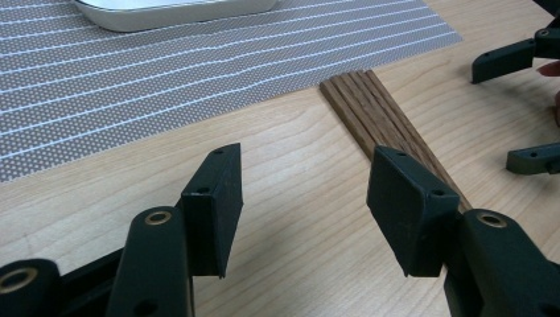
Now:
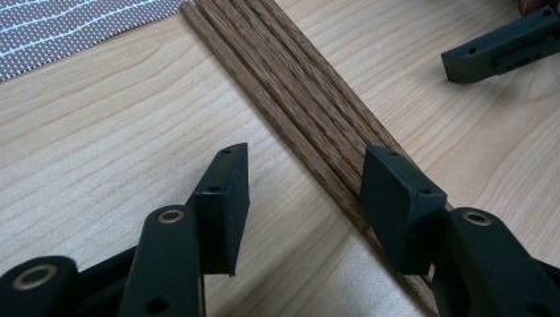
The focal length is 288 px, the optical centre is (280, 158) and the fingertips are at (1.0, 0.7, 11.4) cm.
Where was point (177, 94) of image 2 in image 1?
[320, 149]
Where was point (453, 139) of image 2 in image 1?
[512, 215]
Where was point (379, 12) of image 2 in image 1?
[455, 107]
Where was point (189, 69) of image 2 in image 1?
[327, 130]
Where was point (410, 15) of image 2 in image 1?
[476, 112]
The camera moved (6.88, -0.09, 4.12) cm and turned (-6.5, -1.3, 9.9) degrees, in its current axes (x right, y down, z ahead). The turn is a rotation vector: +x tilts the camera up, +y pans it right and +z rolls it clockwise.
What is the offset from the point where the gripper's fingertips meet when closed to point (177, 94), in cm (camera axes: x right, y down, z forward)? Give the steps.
In image 1: (320, 149)
Lens distortion: small
With the camera's turn undone = (320, 149) rotated by (6.5, 1.3, -9.9) degrees = (322, 109)
Shift in x = 322 - 177 = 145 px
Pixels from centre = 322 - 280 = 42 px
Depth = (focal length * move right - pixels from centre * move ahead) / shift = (288 * 6.88 - 42 * 4.12) / 145 = (1981.44 - 173.04) / 145 = 1808.4 / 145 = 12.5 cm
Right of the camera = (x - centre x) * depth / focal length = (177 - 280) * 12.5 / 288 = -4.5 cm
Down from the camera = (y - centre y) * depth / focal length = (94 - 158) * 12.5 / 288 = -2.8 cm
From the fingertips = (right, down, depth) - fingertips = (-4.5, -2.8, 12.5) - (1.0, 0.7, 11.4) = (-5.5, -3.5, 1.1) cm
Would closing now pinch that exact spot? no
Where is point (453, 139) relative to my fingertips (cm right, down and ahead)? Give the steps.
In image 1: (512, 215)
Lens distortion: small
With the camera's turn undone = (512, 215) rotated by (6.5, 1.3, -9.9) degrees = (525, 141)
Shift in x = 525 - 453 = 72 px
Pixels from centre = 525 - 280 = 245 px
Depth = (focal length * move right - pixels from centre * move ahead) / shift = (288 * 6.88 - 245 * 4.12) / 72 = (1981.44 - 1009.4) / 72 = 972.04 / 72 = 13.5 cm
Right of the camera = (x - centre x) * depth / focal length = (453 - 280) * 13.5 / 288 = 8.1 cm
Down from the camera = (y - centre y) * depth / focal length = (139 - 158) * 13.5 / 288 = -0.9 cm
From the fingertips = (right, down, depth) - fingertips = (8.1, -0.9, 13.5) - (1.0, 0.7, 11.4) = (7.1, -1.6, 2.1) cm
Would closing now pinch that exact spot? no
